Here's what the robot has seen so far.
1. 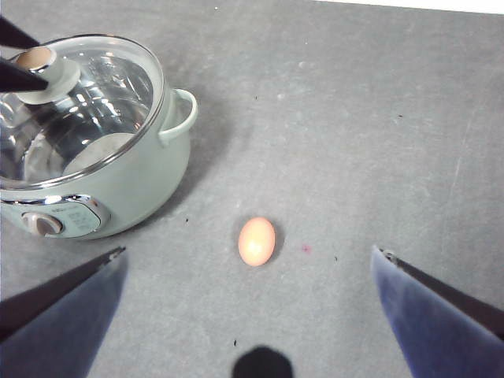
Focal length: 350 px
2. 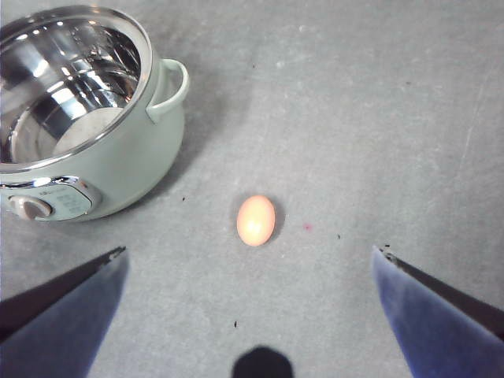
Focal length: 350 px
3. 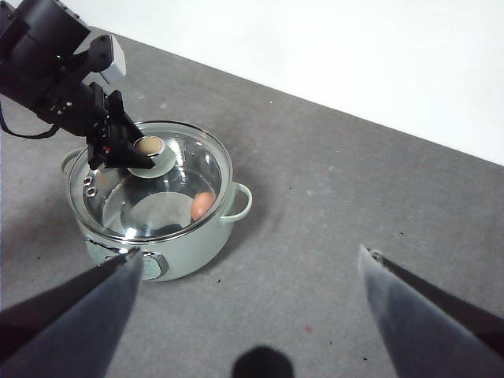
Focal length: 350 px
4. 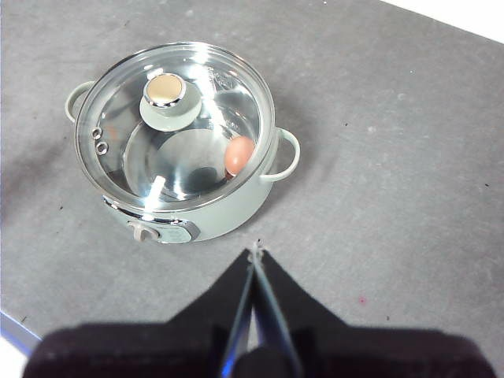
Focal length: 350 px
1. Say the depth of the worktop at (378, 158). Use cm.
about 54.6 centimetres
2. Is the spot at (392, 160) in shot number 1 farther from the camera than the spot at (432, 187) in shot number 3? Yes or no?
no
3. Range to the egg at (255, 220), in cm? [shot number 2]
about 38.5 centimetres
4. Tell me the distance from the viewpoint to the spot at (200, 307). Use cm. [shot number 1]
about 40.2 centimetres
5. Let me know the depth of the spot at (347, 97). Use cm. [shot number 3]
about 84.1 centimetres
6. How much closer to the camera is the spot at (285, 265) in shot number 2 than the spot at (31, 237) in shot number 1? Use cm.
7.3 centimetres
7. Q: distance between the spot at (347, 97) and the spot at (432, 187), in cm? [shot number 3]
about 28.1 centimetres
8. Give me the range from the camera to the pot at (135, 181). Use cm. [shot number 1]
about 39.0 centimetres
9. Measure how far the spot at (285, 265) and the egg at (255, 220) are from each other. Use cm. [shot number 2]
about 6.2 centimetres
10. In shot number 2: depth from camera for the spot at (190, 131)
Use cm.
about 49.4 centimetres
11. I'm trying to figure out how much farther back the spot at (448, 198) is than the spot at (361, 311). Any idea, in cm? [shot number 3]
about 15.3 centimetres
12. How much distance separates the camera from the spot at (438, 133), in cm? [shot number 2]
about 45.3 centimetres
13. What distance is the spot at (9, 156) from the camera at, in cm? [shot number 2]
about 42.2 centimetres
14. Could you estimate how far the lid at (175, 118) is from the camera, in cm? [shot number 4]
about 38.7 centimetres
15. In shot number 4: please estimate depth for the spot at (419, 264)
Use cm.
about 48.3 centimetres
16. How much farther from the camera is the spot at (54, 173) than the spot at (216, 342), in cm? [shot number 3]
about 17.6 centimetres
